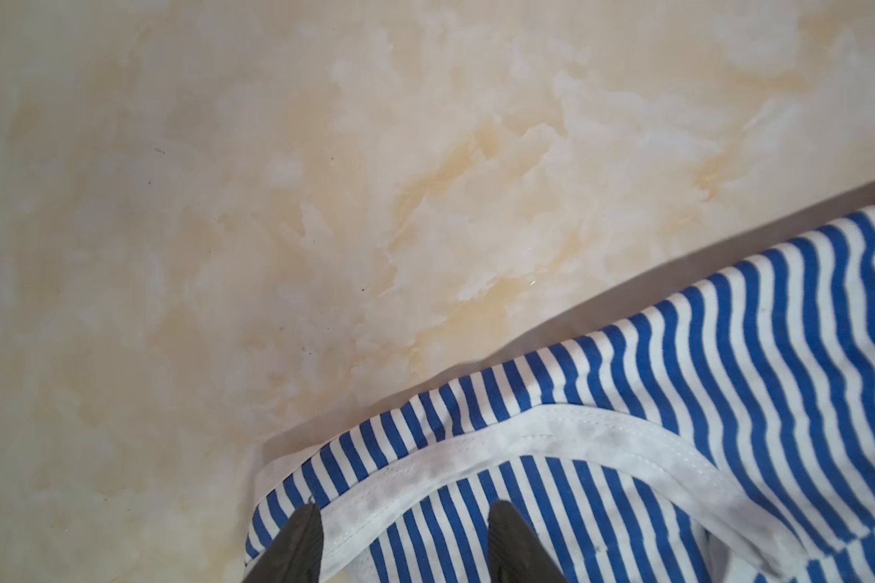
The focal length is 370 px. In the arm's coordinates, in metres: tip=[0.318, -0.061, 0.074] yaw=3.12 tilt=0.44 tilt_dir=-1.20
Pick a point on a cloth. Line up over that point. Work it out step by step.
Cloth: pixel (701, 447)
Going straight down, the gripper lands at: (421, 441)
Offset right in the image: about 0.107 m
Offset up in the image: about 0.000 m
Image right, in the arm's axes = (cos(yaw), sin(yaw)) = (cos(3.12), sin(3.12)) = (-1.000, 0.022)
Image up, in the arm's axes = (-sin(yaw), cos(yaw)) = (-0.022, -1.000)
Move = offset right * image right + offset up * image up = 0.107 * (-1.000, 0.022) + 0.000 * (-0.022, -1.000) = (-0.107, 0.002) m
Goal = tip + move = (0.318, -0.061) + (-0.107, 0.002) = (0.211, -0.059) m
Distance to move = sqrt((-0.107)^2 + 0.002^2) = 0.107 m
Lined up before moving (within 0.02 m)? 0.107 >= 0.02, so no
